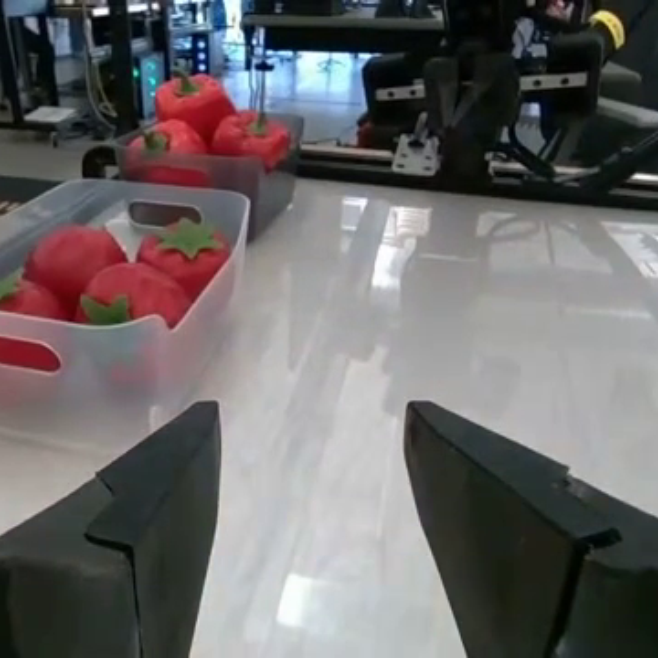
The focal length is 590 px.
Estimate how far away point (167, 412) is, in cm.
33.0
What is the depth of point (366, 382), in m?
0.374
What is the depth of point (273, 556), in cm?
25.9
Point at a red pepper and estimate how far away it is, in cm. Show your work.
Position in the image: (251, 136)
Endpoints: (218, 127), (288, 150)
Apparent size = √((288 − 218)² + (150 − 127)²) = 74 px
Real size ≈ 7.0 cm
Distance from the camera = focal length × real size / apparent size = 590 × 7.0 / 74 = 55.8 cm
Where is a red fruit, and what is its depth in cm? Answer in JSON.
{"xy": [187, 253], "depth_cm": 37.1}
